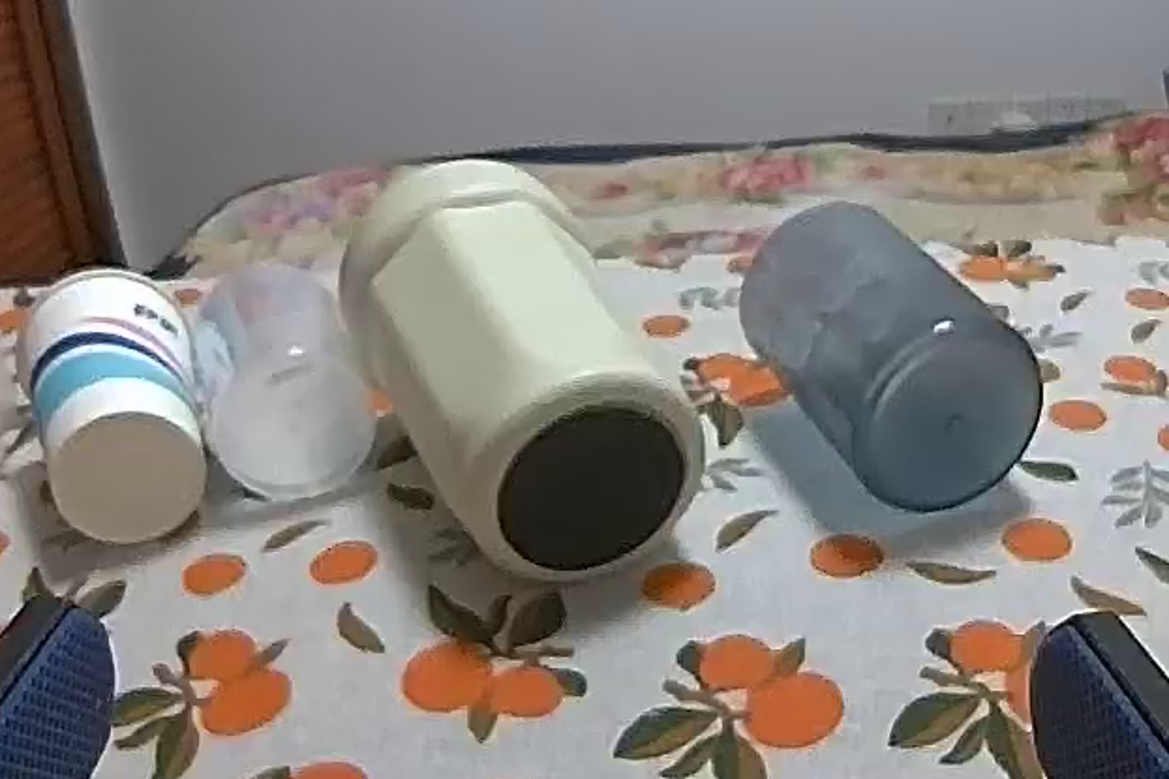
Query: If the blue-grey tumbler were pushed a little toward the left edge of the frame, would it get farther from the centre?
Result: no
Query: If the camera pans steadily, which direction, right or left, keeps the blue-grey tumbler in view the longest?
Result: right
